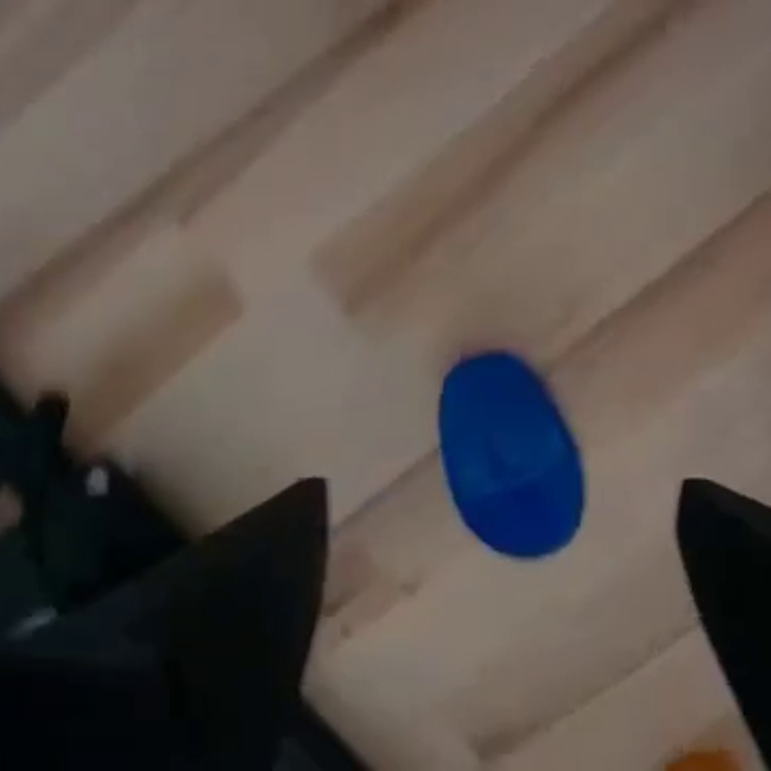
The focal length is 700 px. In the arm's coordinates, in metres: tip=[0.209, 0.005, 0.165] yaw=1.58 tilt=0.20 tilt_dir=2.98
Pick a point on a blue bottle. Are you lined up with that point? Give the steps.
Blue bottle: pixel (510, 455)
Where the gripper would land: (459, 373)
Offset right in the picture ≈ 0.011 m
Offset up in the picture ≈ -0.013 m
Picture right, in the arm's axes = (cos(yaw), sin(yaw)) = (cos(1.58), sin(1.58)) = (-0.009, 1.000)
Picture up, in the arm's axes = (-sin(yaw), cos(yaw)) = (-1.000, -0.009)
Move = offset right × picture right + offset up × picture up = 0.011 × (-0.009, 1.000) + (-0.013) × (-1.000, -0.009) = (0.013, 0.011) m
Target = tip + move = (0.209, 0.005) + (0.013, 0.011) = (0.222, 0.016) m
Distance to move = √(0.013² + 0.011²) = 0.017 m
Lined up (within 0.02 m)? 0.017 < 0.02, so yes
